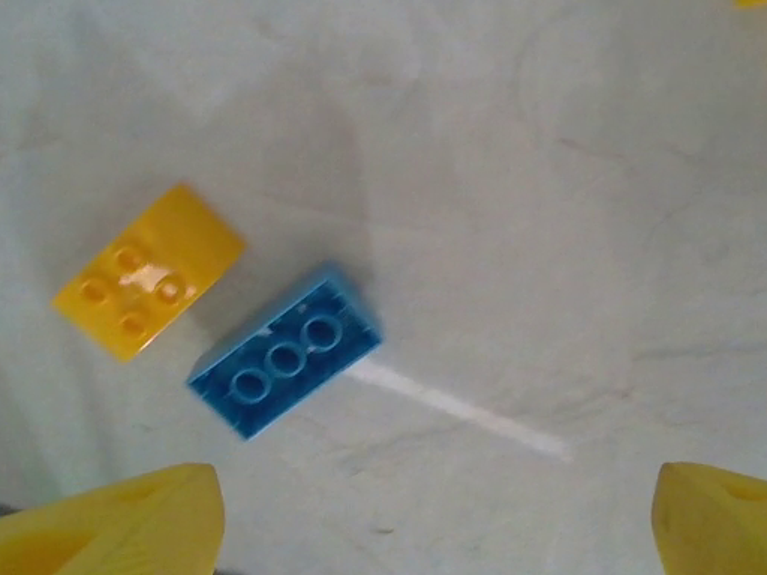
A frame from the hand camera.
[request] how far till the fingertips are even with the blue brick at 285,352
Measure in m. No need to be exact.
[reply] ~0.11 metres
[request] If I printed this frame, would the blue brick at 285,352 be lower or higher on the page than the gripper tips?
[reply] higher
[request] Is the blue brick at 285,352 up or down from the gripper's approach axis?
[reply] down
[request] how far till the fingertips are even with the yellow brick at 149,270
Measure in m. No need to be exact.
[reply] ~0.10 metres
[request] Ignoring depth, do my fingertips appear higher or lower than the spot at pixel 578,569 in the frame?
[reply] higher
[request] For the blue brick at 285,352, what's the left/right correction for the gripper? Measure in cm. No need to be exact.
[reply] 5 centimetres to the left
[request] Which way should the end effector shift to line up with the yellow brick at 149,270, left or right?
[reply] left
